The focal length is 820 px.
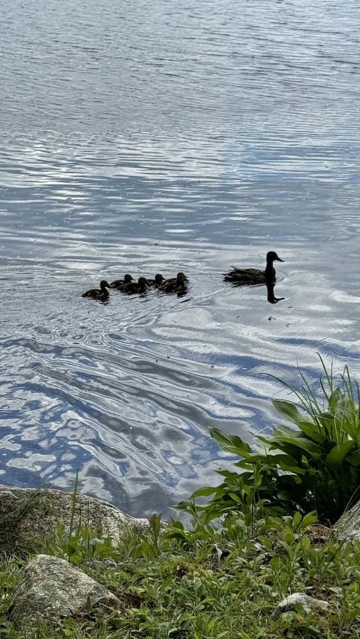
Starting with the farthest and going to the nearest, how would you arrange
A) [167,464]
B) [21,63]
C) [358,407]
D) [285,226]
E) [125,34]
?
1. [125,34]
2. [21,63]
3. [285,226]
4. [167,464]
5. [358,407]

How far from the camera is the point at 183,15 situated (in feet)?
112

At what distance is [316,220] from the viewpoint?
43.1ft

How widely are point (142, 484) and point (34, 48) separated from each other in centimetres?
2332

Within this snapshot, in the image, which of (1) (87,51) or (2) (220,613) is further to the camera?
(1) (87,51)

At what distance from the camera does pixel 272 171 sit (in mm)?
15685

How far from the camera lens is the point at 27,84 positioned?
22.5 m

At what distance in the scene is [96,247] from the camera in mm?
12409

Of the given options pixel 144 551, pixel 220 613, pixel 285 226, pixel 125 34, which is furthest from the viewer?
pixel 125 34

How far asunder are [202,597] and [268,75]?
21.6 m

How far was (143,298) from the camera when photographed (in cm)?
1046

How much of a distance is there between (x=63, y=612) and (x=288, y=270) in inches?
320

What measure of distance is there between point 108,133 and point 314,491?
14689 millimetres

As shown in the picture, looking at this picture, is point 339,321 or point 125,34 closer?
point 339,321

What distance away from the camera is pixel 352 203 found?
13.7 meters

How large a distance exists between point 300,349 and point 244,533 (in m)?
4.71

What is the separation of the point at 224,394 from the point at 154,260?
4.24m

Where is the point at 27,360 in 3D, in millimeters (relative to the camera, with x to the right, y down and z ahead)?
(-1635, 438, 8795)

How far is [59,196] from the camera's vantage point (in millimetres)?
14692

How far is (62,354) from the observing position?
29.4 ft

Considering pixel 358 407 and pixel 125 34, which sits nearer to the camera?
pixel 358 407

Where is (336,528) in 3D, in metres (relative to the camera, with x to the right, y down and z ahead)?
(0.86, 1.15, 4.51)

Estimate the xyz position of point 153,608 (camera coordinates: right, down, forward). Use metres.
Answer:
(-0.12, 1.31, 3.70)
